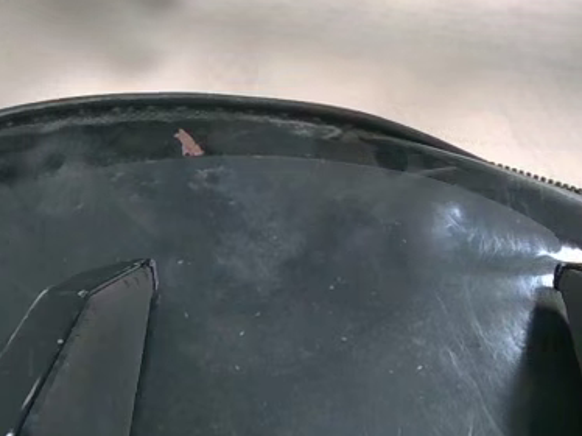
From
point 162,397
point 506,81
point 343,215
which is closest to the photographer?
point 162,397

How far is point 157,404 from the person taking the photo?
0.315 ft

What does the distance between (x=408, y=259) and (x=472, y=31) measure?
128mm

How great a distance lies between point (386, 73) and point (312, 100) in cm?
2.8

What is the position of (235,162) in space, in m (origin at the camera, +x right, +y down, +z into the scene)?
(-0.012, -0.012, 0.131)

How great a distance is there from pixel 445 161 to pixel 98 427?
8.6 centimetres

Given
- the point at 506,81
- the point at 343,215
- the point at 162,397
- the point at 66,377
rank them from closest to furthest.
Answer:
the point at 66,377, the point at 162,397, the point at 343,215, the point at 506,81

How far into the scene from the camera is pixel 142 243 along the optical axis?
0.391ft

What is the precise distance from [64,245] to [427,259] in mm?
70

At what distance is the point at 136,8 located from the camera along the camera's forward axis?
0.706 feet

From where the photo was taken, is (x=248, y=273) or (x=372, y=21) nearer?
(x=248, y=273)

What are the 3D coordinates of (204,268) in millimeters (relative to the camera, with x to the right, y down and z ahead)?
(-16, 10, 115)

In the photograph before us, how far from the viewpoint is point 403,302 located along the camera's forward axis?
10.8 cm

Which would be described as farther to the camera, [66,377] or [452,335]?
[452,335]

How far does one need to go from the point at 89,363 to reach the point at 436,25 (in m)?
0.180

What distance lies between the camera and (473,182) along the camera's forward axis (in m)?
0.124

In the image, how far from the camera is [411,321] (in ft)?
0.347

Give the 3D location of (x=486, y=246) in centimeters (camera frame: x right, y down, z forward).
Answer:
(3.8, 0.6, 11.6)

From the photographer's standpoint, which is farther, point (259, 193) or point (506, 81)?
point (506, 81)

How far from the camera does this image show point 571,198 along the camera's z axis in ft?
0.396

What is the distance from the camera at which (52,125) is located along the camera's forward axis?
13.5 cm

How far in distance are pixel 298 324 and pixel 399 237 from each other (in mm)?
27

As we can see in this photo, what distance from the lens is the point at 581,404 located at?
0.094m
